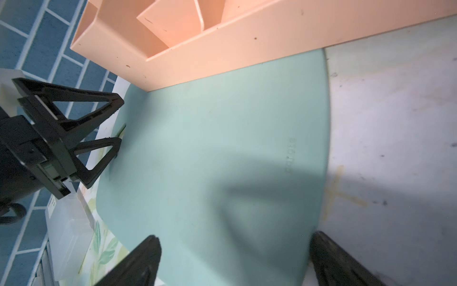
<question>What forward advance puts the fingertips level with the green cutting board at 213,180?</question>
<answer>~46 mm.</answer>
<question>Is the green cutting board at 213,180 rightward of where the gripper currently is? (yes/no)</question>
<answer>No.</answer>
